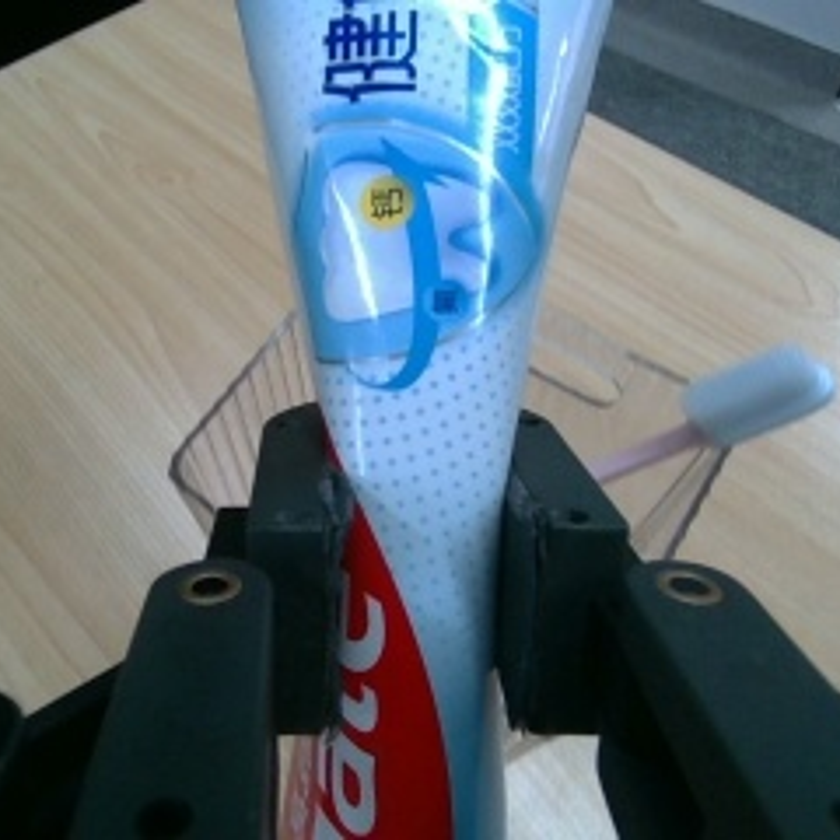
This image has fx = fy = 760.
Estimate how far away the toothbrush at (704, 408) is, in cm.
17.0
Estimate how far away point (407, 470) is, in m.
0.082
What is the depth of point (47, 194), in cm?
40.9
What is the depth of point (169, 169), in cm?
41.5
